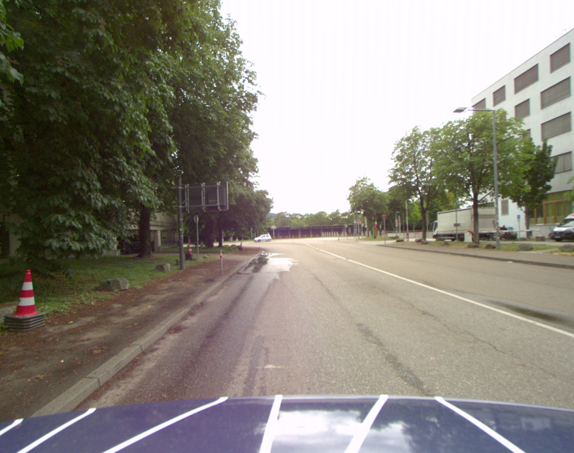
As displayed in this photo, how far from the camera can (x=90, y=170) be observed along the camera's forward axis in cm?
726

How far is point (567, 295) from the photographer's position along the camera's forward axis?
24.8ft

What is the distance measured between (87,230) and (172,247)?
2583 cm

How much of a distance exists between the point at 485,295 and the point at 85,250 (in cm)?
957

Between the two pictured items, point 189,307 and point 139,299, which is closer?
point 189,307

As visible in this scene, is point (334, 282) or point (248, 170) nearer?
point (334, 282)

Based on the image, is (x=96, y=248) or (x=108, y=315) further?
(x=96, y=248)

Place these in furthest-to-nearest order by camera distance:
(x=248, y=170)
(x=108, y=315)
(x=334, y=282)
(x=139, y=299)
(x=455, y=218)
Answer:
1. (x=455, y=218)
2. (x=248, y=170)
3. (x=334, y=282)
4. (x=139, y=299)
5. (x=108, y=315)

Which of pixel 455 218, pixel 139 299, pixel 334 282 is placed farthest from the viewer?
pixel 455 218

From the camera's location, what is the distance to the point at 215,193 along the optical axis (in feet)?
46.4

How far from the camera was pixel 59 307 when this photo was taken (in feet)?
22.0

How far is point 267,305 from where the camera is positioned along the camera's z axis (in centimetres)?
756

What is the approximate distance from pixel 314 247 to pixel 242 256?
457 inches

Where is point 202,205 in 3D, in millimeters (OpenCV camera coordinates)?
(-3845, -921, 14074)

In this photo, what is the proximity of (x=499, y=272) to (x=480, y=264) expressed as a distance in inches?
120

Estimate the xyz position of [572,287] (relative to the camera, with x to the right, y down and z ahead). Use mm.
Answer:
(7618, 1638, 8461)

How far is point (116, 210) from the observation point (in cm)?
765

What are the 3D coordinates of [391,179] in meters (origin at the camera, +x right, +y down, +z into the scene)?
(10.58, -4.69, 32.14)

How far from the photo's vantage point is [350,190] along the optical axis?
55335 mm

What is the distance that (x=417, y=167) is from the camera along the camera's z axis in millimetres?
28656

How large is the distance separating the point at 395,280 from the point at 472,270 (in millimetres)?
3812

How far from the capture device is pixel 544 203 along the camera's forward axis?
3544cm

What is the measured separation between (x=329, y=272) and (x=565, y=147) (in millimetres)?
34130
